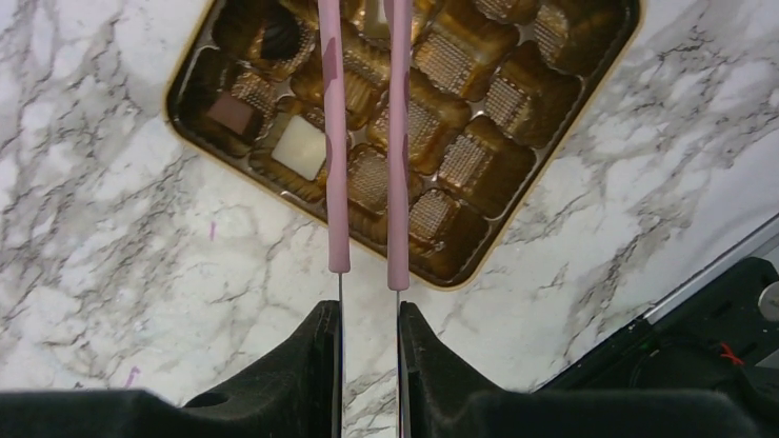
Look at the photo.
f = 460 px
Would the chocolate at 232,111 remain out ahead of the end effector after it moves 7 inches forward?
Nope.

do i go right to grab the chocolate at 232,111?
Nope.

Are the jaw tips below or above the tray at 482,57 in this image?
Below.

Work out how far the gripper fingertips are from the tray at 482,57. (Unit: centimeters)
18.0 centimeters.

